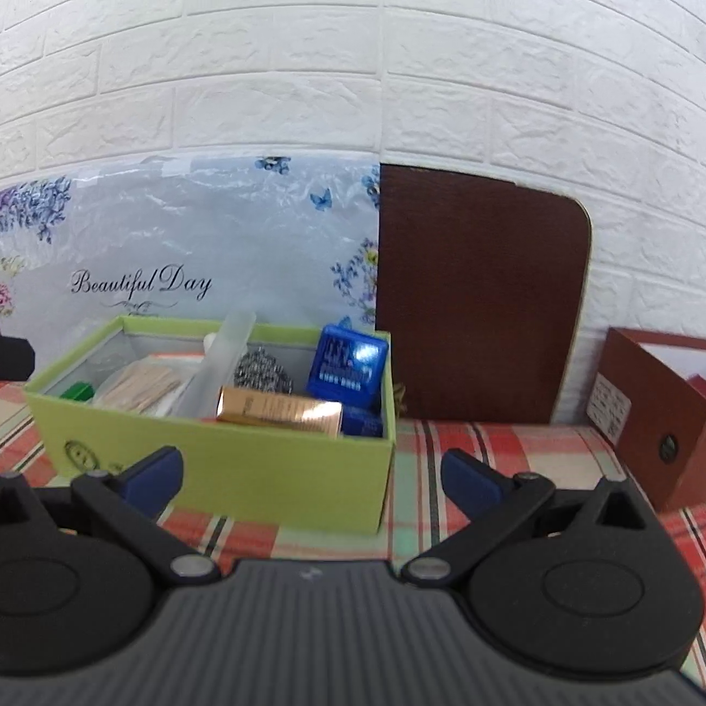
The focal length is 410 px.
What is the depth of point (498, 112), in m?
0.295
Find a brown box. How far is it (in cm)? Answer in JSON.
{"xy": [645, 398], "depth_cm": 27.2}
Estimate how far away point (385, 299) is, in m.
0.357
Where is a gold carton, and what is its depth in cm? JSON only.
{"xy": [241, 405], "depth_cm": 25.3}
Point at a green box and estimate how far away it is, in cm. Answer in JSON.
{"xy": [256, 474], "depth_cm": 24.3}
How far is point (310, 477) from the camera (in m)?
0.237
